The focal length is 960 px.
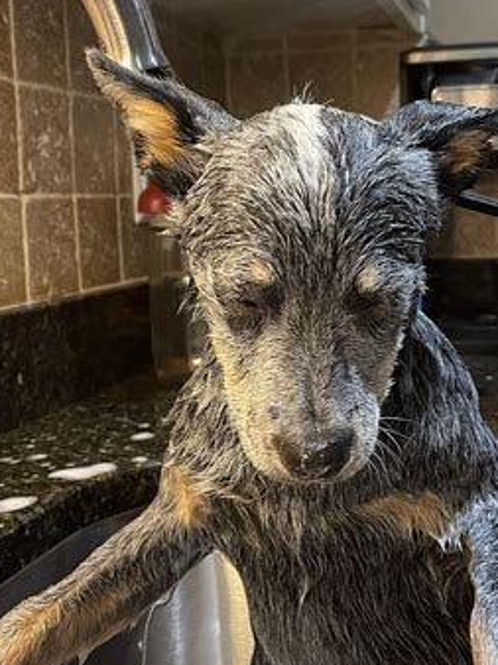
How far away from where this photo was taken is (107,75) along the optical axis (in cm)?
65

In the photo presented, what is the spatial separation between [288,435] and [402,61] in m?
1.41

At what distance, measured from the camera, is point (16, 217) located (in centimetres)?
123

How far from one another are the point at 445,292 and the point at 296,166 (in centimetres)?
155

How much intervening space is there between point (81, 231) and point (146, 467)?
470 mm

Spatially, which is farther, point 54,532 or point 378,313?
point 54,532

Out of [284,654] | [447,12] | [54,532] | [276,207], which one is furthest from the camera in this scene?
[447,12]

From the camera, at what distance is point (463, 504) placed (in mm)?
670

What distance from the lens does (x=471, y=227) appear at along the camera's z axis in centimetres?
210

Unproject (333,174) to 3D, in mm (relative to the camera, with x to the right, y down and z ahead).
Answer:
(54, -101, 612)

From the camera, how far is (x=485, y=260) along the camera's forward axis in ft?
6.87

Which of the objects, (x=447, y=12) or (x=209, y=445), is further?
(x=447, y=12)

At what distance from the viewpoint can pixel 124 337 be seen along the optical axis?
1.48 metres

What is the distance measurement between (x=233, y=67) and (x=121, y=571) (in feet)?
5.25

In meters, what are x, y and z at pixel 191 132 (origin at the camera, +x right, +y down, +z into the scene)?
(-0.04, -0.14, 0.69)

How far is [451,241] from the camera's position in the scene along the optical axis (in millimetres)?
2104

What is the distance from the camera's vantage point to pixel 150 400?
1337 mm

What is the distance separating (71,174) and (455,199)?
2.50ft

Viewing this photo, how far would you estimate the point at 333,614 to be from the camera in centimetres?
70

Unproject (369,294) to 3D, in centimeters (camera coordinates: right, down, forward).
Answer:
(8, -2, 61)

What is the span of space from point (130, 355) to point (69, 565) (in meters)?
0.59

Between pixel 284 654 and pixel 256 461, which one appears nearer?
pixel 256 461

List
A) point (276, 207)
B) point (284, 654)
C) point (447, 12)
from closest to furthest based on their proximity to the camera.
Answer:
point (276, 207) → point (284, 654) → point (447, 12)
